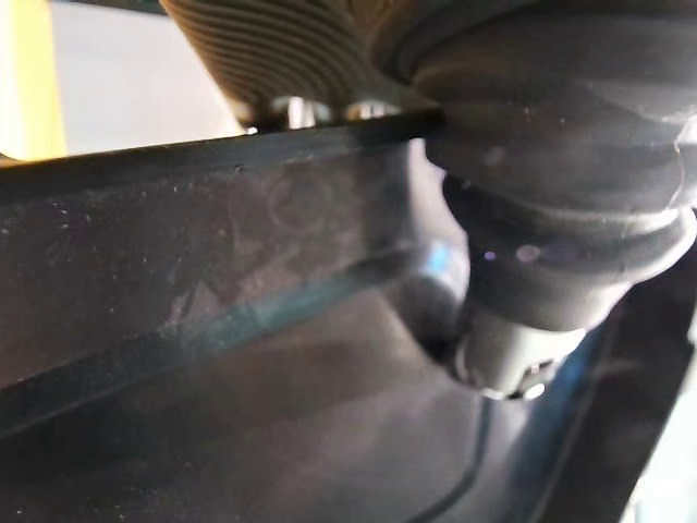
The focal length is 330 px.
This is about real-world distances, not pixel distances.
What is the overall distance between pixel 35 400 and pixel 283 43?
0.294 ft

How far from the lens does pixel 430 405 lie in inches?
4.45

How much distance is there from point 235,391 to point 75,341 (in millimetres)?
35

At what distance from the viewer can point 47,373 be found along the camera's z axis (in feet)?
0.217

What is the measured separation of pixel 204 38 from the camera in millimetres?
72

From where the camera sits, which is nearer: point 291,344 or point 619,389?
point 291,344

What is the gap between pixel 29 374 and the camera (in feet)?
0.212

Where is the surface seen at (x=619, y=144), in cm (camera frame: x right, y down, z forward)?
(3.4, -1.7, 4.3)

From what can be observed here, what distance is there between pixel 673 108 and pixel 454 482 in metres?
0.132

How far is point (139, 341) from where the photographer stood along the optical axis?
0.240ft

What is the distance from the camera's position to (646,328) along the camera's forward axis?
160 millimetres

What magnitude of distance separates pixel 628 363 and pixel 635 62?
0.170 metres

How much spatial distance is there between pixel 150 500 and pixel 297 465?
0.036m

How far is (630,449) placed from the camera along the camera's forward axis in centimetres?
14.6

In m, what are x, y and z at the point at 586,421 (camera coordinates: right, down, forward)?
(0.108, 0.071, 0.156)

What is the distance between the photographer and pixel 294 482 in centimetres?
9.4

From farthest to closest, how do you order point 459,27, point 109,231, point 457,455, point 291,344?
point 457,455, point 291,344, point 109,231, point 459,27

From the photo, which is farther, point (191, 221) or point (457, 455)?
point (457, 455)

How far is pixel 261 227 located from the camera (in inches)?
3.06

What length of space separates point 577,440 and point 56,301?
20.0cm

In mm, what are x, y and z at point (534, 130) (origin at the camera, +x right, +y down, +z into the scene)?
(25, -20, 47)

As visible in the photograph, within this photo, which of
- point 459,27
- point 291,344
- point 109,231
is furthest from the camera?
point 291,344
